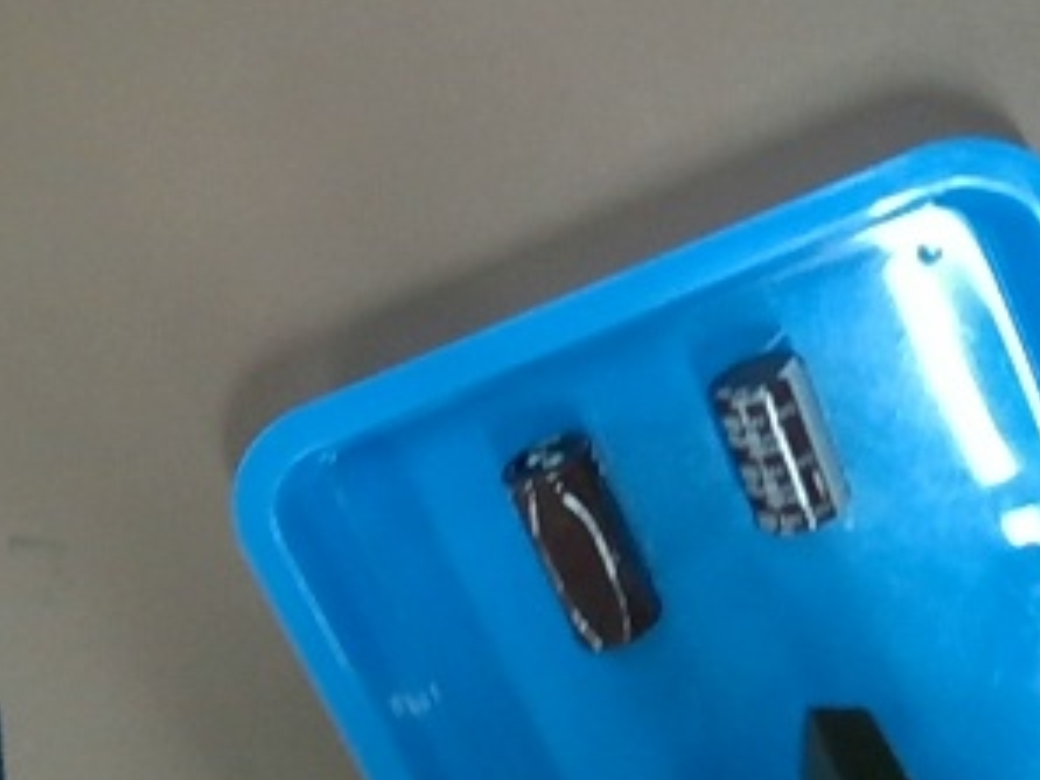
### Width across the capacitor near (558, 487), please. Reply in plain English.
Measured across, the capacitor near (558, 487) comes to 2.7 cm.

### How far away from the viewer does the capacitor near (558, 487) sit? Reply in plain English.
The capacitor near (558, 487) has a depth from the camera of 40.4 cm.

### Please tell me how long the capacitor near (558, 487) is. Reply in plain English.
Tip to tip, the capacitor near (558, 487) measures about 6.6 cm.

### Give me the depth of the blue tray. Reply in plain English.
The depth of the blue tray is 42.6 cm.

